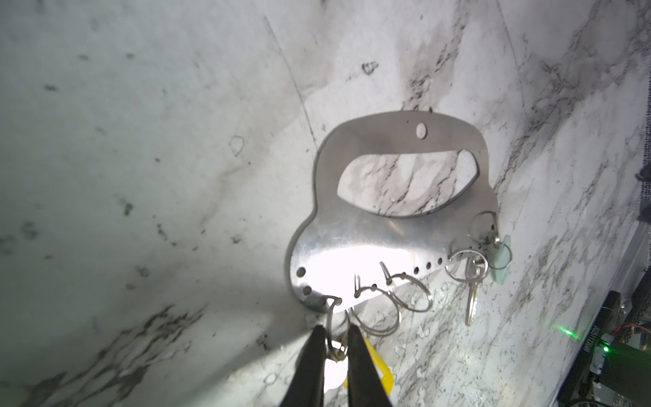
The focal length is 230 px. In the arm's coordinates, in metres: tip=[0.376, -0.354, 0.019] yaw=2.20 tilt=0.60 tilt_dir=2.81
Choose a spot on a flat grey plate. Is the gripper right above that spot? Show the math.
Flat grey plate: pixel (370, 243)
Spot straight below the gripper: (320, 324)
Offset right in the picture ≈ 0.027 m
Offset up in the picture ≈ 0.032 m
Picture right, in the arm's axes = (cos(yaw), sin(yaw)) = (cos(2.20), sin(2.20)) = (-0.589, 0.808)
Picture up, in the arm's axes = (-sin(yaw), cos(yaw)) = (-0.808, -0.589)
Move = offset right * picture right + offset up * picture up = 0.027 * (-0.589, 0.808) + 0.032 * (-0.808, -0.589) = (-0.042, 0.003) m
New position = tip + move = (0.376, -0.354) + (-0.042, 0.003) = (0.334, -0.351) m
Distance to move = sqrt((-0.042)^2 + 0.003^2) = 0.042 m
Lined up (within 0.02 m)? 0.042 >= 0.02, so no
